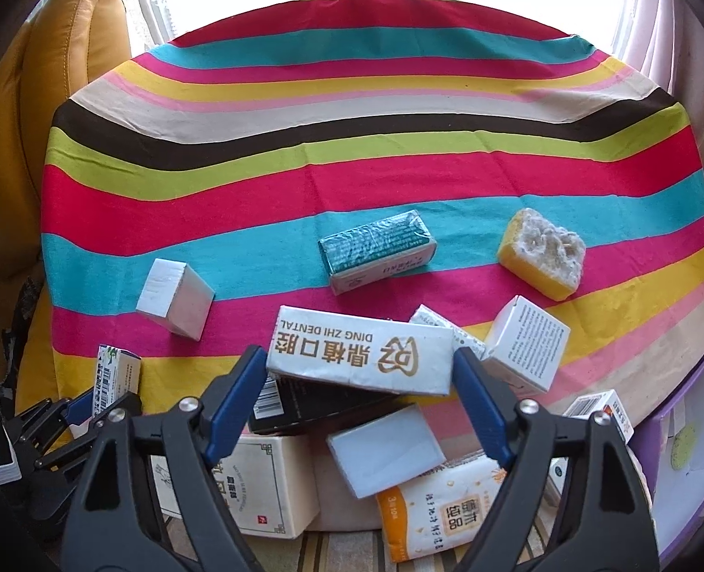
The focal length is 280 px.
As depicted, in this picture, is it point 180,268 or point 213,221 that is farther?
point 213,221

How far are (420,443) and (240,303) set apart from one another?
0.148 metres

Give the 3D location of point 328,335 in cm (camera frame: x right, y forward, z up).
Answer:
(-1.0, 11.8, -2.1)

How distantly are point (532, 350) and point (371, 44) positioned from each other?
1.543 ft

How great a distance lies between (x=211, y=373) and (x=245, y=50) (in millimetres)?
463

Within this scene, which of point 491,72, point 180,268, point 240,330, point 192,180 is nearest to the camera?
point 180,268

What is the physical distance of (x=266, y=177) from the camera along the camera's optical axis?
0.247 metres

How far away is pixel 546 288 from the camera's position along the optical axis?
6.35 inches

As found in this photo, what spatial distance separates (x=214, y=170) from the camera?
10.35 inches

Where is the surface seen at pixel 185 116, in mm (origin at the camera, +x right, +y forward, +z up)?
(-226, 276, 222)

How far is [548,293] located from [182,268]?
247mm

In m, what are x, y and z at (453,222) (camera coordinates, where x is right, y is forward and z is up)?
(0.079, 0.205, 0.049)

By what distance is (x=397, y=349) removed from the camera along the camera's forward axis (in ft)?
0.373

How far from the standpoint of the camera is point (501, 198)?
21.4 centimetres

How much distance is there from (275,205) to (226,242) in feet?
0.170

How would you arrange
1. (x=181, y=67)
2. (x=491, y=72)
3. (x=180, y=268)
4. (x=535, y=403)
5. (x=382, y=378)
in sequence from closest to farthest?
(x=535, y=403)
(x=382, y=378)
(x=180, y=268)
(x=181, y=67)
(x=491, y=72)

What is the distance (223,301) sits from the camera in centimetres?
19.2

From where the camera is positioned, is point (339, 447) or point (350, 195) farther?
point (350, 195)

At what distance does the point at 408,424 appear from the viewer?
11.1cm

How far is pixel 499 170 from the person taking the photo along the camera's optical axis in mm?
232

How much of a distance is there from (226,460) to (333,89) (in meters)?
0.423

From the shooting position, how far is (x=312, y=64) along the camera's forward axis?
33.7cm

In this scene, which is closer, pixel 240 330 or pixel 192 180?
pixel 240 330
